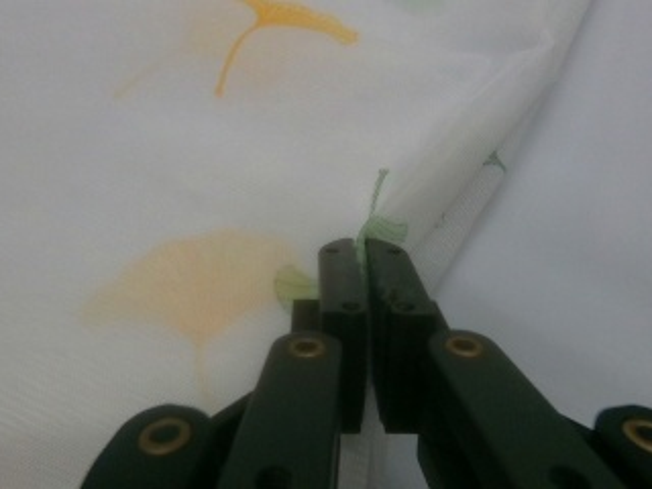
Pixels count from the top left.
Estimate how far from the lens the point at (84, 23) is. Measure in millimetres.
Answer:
173 millimetres.
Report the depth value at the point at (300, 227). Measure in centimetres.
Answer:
14.6 centimetres.
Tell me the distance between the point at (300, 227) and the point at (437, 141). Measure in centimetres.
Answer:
6.2 centimetres.
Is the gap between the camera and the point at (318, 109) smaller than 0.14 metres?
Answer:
No.
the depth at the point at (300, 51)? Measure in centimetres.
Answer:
17.9 centimetres.
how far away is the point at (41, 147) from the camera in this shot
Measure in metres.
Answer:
0.158 metres.
